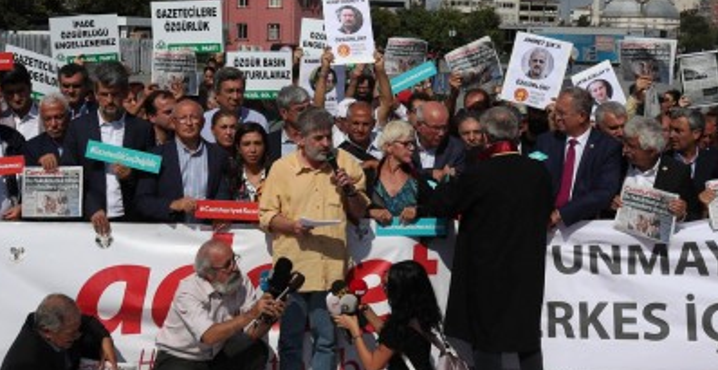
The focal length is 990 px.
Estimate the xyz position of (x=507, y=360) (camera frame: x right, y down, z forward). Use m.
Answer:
(0.99, 1.17, 6.68)

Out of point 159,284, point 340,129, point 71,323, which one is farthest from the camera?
point 340,129

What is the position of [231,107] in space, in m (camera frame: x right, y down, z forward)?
(-1.04, -0.63, 8.02)

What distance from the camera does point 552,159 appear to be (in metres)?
6.84

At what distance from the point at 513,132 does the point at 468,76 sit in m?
4.10

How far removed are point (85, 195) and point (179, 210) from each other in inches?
25.7

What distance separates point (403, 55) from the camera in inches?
458

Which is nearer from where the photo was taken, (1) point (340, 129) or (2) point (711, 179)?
(2) point (711, 179)

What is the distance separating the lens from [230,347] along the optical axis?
6.04 m

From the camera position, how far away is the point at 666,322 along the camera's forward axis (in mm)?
6506

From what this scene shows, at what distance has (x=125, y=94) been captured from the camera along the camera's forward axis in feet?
23.1

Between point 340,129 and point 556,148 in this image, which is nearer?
point 556,148

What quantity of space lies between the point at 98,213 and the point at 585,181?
10.4 ft

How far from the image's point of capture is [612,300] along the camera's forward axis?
650 centimetres

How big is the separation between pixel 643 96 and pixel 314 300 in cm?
571

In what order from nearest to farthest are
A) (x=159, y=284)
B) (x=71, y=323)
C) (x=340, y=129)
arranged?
(x=71, y=323) → (x=159, y=284) → (x=340, y=129)

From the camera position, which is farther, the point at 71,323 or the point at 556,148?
the point at 556,148

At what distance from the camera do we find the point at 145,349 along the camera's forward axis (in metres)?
6.24

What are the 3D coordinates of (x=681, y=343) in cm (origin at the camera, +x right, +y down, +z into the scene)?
(207, 103, 651)

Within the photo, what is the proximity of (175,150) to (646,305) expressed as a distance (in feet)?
10.5

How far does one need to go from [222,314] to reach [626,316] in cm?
263

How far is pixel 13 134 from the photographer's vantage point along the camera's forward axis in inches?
260

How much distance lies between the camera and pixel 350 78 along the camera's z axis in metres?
9.68
